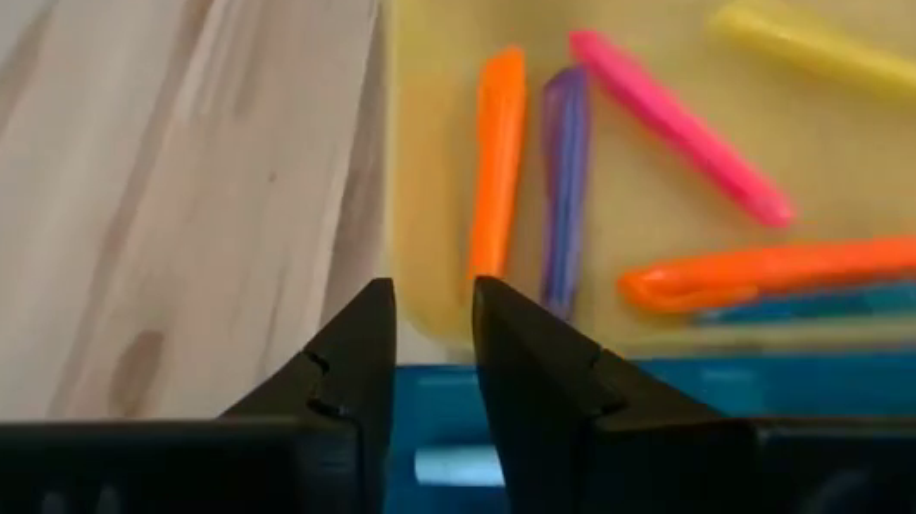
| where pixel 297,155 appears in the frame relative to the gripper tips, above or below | Above |
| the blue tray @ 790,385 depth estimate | 142 mm |
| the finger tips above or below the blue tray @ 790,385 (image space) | Above |
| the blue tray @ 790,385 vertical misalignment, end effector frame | Down by 37 mm |
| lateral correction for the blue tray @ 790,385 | Right |
